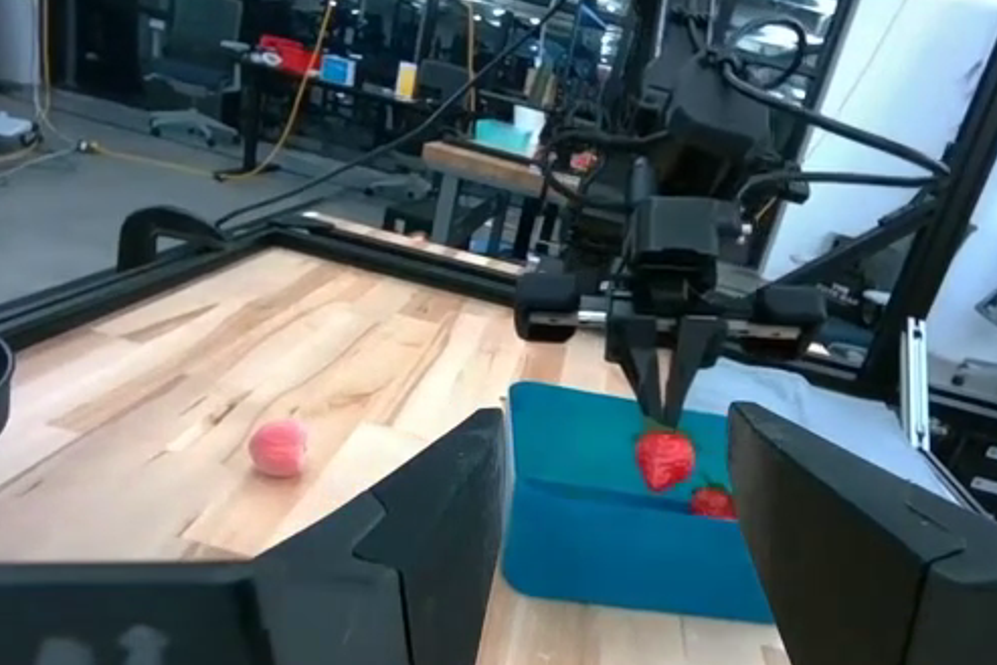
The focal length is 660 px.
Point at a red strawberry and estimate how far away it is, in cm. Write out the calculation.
Position in the image: (664, 451)
Opposite edges: (639, 469), (690, 443)
Apparent size = √((690 − 639)² + (469 − 443)²) = 57 px
True size ≈ 3.1 cm
Distance = focal length × true size / apparent size = 660 × 3.1 / 57 = 35.9 cm
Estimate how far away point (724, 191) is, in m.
0.410
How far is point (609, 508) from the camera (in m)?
0.326
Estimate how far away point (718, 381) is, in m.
0.694
